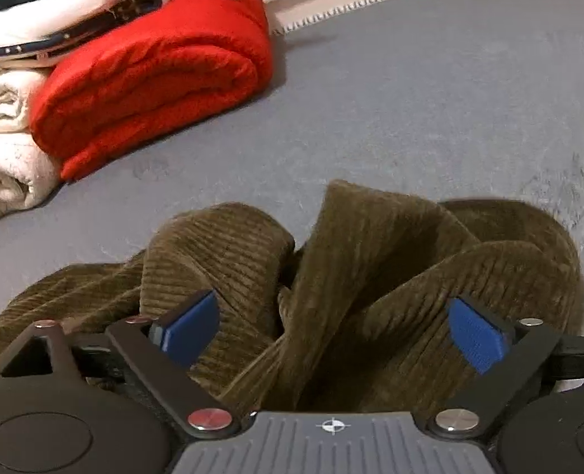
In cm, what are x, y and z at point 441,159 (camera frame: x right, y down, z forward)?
(16.1, -8.3, 42.6)

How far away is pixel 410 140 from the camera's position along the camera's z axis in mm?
481

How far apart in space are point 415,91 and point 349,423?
23.44 inches

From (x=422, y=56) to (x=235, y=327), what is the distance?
0.607 m

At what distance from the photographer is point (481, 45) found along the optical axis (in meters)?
0.613

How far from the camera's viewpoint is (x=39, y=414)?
0.056 metres

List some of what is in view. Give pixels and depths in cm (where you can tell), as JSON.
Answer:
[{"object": "pants", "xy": [384, 272]}, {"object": "bed", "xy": [506, 93], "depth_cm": 47.1}, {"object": "red blanket", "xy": [153, 76], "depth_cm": 76.4}]

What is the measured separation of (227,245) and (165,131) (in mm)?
641

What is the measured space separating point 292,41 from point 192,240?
0.943 m

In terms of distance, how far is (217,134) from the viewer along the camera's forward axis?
75.8 cm

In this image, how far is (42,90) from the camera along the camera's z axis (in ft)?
2.744

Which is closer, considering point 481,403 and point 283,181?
point 481,403

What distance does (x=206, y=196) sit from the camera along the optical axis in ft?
1.917

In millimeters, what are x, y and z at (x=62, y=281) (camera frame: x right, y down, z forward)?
(-293, 62, 473)

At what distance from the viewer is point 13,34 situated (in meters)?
0.803

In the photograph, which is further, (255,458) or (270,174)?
(270,174)

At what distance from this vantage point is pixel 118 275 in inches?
16.73

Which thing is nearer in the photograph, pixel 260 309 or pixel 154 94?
pixel 260 309
